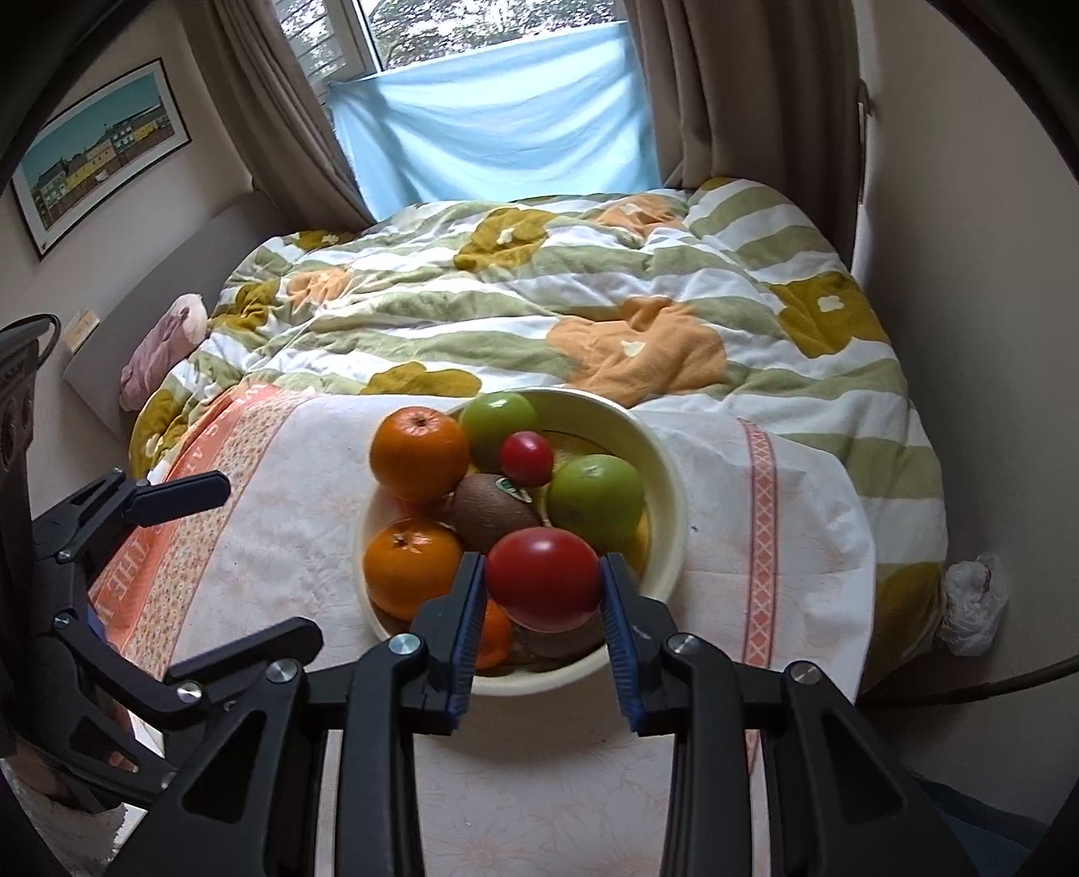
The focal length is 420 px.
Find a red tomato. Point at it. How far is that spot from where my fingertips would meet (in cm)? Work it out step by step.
Where the fingertips would meet: at (544, 575), depth ≈ 12.9 cm
Red tomato: at (543, 583), depth ≈ 10.2 cm
Ahead = object depth − fingertip depth = 10.2 − 12.9 = -2.7 cm
Right of the fingertips ≈ 0.0 cm
Down from the fingertips ≈ -0.5 cm
Distance = √(ahead² + right² + down²) = √((-2.7)² + 0.0² + (-0.5)²) = 2.7 cm
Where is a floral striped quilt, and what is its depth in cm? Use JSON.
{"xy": [540, 297], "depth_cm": 72.1}
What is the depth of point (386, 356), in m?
0.753
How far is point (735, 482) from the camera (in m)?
0.243
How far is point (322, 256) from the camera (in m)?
1.112
